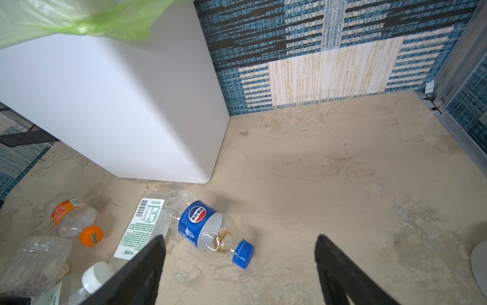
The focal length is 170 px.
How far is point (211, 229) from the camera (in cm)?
24.3
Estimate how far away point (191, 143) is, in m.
0.297
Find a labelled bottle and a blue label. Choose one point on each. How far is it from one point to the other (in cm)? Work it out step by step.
Labelled bottle: pixel (148, 225), depth: about 29.0 cm
Blue label: pixel (198, 212), depth: about 26.2 cm
Offset in the image plane: about 9.7 cm
Depth offset = 29.0 - 26.2 = 2.8 cm
Distance = sqrt(offset in the image plane^2 + depth offset^2) = sqrt(9.7^2 + 2.8^2) = 10.1 cm
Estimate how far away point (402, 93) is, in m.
0.369
